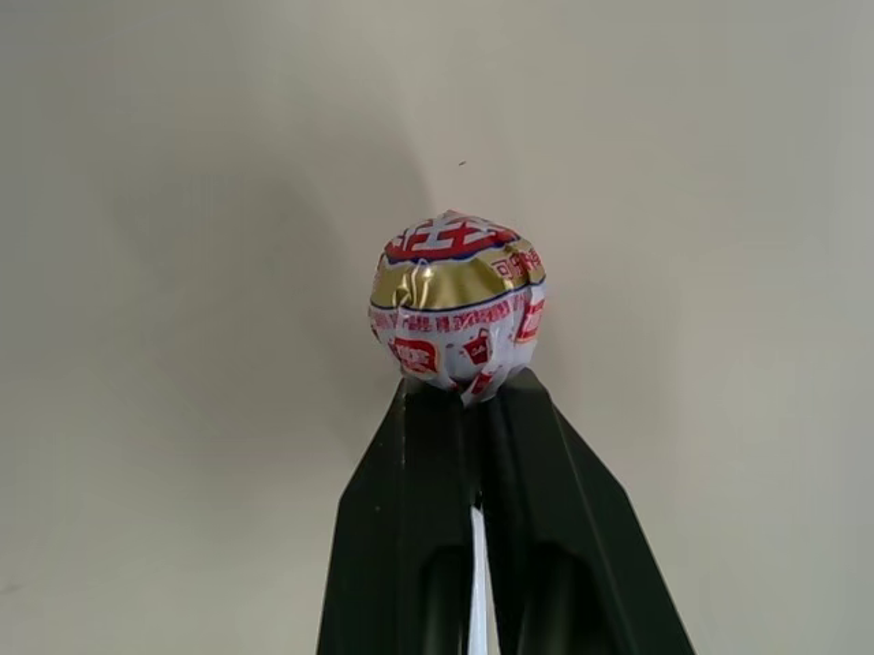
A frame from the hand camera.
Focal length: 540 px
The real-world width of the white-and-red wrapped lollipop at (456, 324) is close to 2.6 centimetres.
